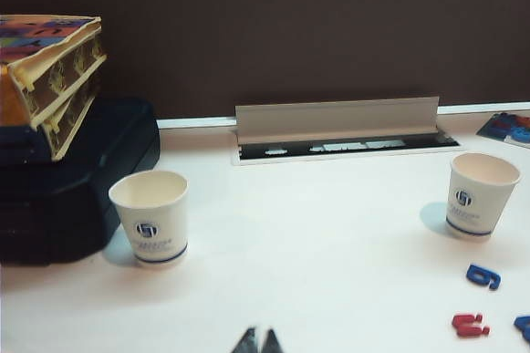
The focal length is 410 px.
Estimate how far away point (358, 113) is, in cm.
74.0
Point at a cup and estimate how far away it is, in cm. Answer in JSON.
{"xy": [487, 194], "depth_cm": 43.7}
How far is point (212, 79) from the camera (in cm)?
70.3
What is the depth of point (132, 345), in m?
0.353
